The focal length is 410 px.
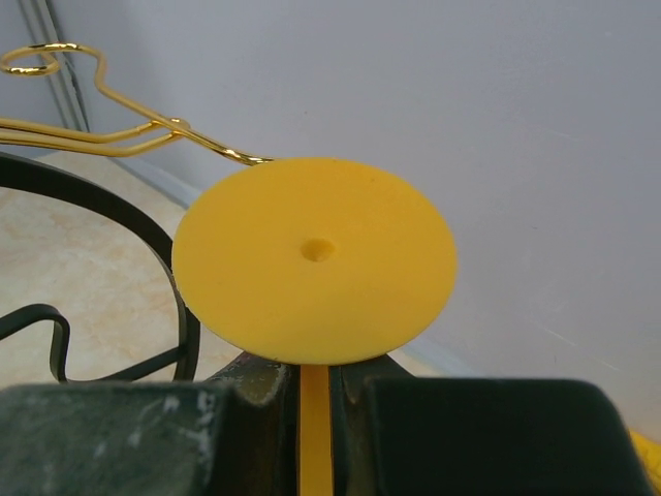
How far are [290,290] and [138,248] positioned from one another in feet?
1.551

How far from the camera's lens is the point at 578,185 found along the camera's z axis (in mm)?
266

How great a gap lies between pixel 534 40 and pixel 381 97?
122 mm

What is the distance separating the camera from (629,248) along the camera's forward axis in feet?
0.862

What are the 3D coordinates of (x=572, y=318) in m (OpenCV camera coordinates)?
(0.187, 0.052, 0.310)

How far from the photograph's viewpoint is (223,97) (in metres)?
0.472

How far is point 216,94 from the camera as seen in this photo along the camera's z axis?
0.480 metres

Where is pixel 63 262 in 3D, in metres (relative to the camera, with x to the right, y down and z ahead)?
(-0.320, 0.014, 0.481)

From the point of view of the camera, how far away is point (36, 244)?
19.81 inches

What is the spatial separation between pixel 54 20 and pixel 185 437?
33.78 inches

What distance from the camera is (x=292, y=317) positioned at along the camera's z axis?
91mm

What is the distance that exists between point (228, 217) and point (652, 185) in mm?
256

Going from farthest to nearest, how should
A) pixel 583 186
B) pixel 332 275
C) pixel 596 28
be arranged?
1. pixel 583 186
2. pixel 596 28
3. pixel 332 275

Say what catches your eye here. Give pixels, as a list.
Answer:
- inverted yellow wine glass (315, 259)

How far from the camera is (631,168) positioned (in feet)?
0.795

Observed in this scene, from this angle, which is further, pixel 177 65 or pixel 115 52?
pixel 115 52

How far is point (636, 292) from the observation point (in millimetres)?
272

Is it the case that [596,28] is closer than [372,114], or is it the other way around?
[596,28]
